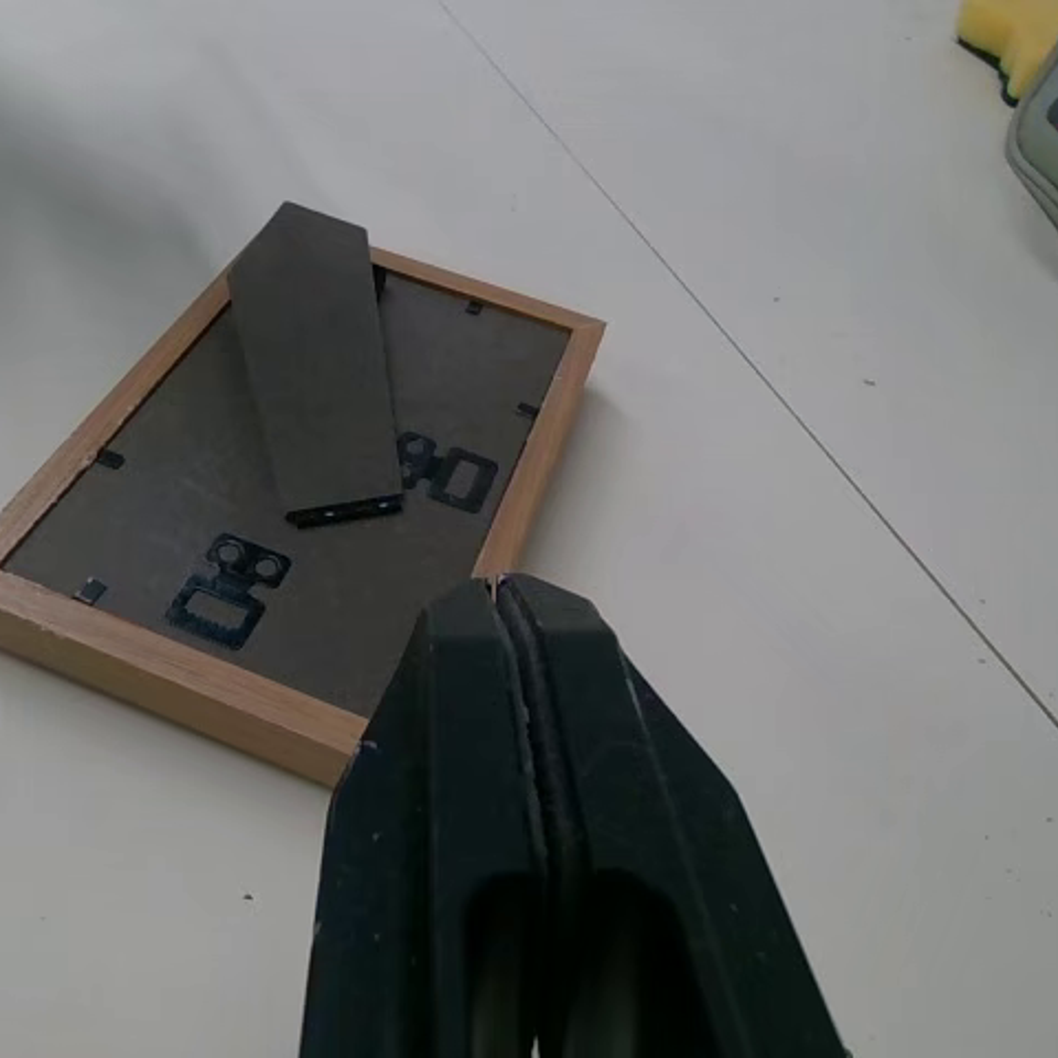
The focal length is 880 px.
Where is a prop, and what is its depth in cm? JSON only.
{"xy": [318, 366], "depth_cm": 23.8}
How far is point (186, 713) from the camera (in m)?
0.191
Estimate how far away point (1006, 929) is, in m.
0.199
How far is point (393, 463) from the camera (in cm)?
22.2
